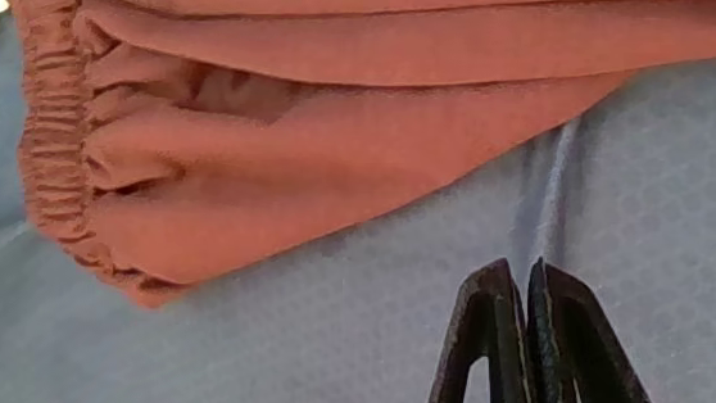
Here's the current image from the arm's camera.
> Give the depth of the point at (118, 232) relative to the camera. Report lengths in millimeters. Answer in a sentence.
Seen from the camera, the point at (118, 232) lies at a depth of 317 mm.
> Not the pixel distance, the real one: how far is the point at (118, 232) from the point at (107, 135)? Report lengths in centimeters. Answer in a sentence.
The distance from the point at (118, 232) to the point at (107, 135) is 3.6 cm.
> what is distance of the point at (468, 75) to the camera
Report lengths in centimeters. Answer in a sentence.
The distance between the lens and the point at (468, 75) is 24.2 cm.
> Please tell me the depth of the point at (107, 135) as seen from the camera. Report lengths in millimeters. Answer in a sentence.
In this image, the depth of the point at (107, 135) is roughly 316 mm.
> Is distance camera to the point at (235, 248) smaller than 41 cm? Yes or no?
yes
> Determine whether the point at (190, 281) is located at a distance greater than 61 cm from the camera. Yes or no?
no
